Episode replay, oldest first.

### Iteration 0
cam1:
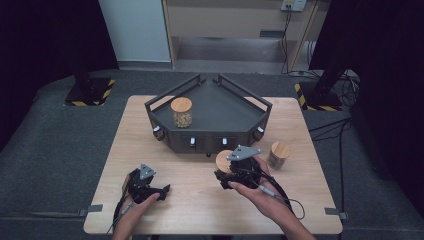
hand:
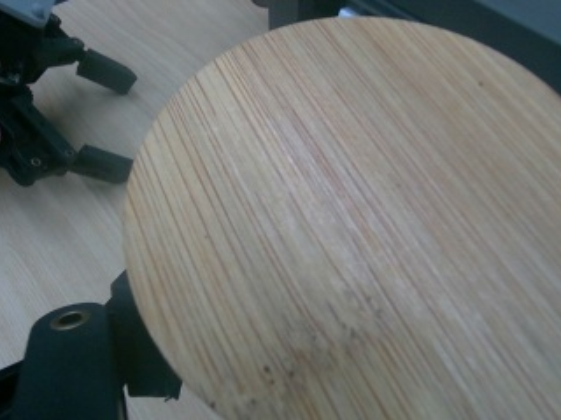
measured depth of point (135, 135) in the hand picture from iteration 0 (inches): 11.6
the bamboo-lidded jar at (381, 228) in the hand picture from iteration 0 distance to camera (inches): 2.4

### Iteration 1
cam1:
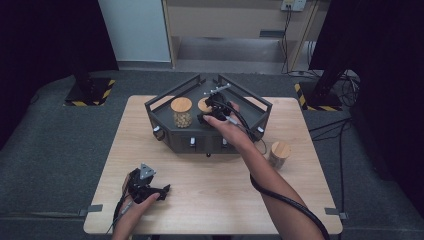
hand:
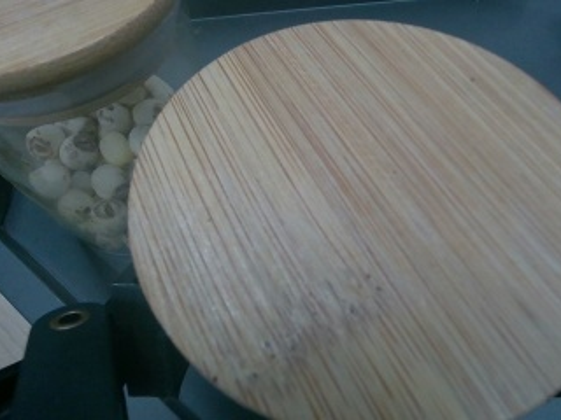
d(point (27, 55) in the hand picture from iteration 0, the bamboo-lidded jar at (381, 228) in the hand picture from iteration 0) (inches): 9.4
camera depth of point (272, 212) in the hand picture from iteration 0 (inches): 2.5
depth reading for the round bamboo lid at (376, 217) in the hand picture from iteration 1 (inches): 2.5
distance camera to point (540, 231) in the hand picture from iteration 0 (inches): 2.3
